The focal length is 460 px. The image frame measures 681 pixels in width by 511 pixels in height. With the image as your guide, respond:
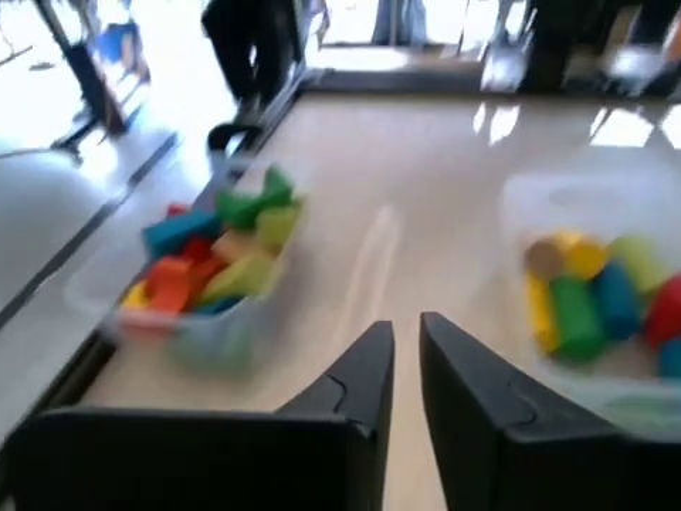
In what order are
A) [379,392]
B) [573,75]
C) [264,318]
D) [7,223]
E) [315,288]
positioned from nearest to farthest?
[379,392], [264,318], [315,288], [573,75], [7,223]

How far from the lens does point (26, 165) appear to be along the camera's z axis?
2.546 m

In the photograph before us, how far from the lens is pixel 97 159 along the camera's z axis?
8.230 ft

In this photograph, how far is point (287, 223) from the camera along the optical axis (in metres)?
0.387

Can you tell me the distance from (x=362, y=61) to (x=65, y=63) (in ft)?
8.302

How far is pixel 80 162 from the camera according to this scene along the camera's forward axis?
8.203 feet

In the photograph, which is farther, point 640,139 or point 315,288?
point 640,139

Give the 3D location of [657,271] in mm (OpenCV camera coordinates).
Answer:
(242, 12, 344)

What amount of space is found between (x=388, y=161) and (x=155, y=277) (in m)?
0.310

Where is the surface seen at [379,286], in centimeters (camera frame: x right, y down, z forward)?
(3.5, 2.7, 41.0)

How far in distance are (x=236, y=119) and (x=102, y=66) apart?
244.0 cm

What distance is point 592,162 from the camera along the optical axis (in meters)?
0.514

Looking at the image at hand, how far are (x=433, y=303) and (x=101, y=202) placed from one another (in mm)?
2187

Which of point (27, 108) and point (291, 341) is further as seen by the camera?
point (27, 108)

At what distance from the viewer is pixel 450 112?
2.065 ft

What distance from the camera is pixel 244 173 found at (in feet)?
1.394

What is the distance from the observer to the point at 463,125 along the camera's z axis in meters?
0.604

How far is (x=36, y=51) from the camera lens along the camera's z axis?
3.453 metres

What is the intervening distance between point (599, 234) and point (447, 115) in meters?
0.311

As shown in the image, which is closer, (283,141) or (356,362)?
(356,362)

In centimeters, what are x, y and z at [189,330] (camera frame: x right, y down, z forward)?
(-10.3, 5.1, 31.3)

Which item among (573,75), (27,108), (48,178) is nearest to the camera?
(573,75)

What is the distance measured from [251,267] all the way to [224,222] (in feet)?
0.190
